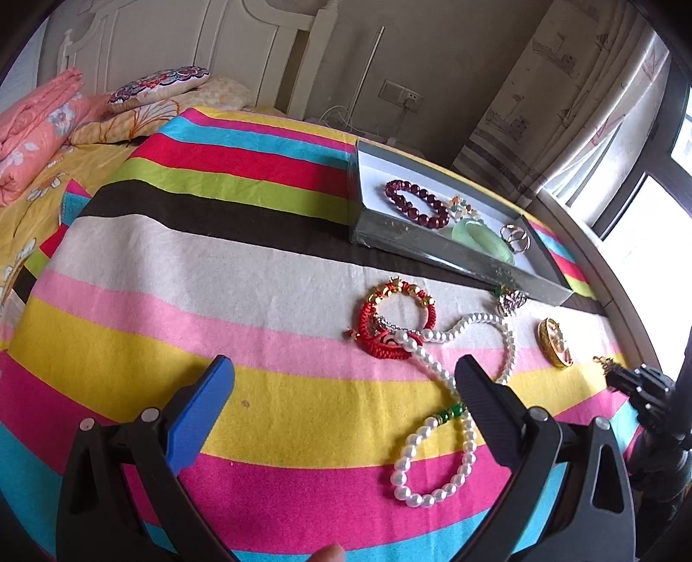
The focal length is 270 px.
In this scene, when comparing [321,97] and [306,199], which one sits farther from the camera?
[321,97]

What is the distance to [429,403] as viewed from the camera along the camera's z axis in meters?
0.135

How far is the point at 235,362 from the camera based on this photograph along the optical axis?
0.118m

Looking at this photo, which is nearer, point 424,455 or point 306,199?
point 424,455

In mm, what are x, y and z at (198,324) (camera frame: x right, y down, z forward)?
(-76, 21, 122)

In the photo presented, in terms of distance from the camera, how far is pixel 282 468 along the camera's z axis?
0.092 metres

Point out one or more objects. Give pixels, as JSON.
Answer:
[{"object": "pearl necklace", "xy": [430, 422]}]

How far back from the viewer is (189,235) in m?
0.158

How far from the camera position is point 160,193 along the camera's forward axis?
0.173 m

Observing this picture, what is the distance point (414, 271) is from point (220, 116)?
0.370 meters

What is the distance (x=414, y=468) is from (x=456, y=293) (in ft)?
0.469

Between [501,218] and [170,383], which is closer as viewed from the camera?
[170,383]

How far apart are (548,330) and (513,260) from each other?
0.083m

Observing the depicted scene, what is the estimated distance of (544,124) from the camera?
56.5 centimetres

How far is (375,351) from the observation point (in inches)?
5.71

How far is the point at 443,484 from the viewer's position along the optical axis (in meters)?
0.103

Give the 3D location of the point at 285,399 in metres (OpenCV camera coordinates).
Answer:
(-0.028, 0.054, 0.115)

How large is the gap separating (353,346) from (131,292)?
5.22 inches
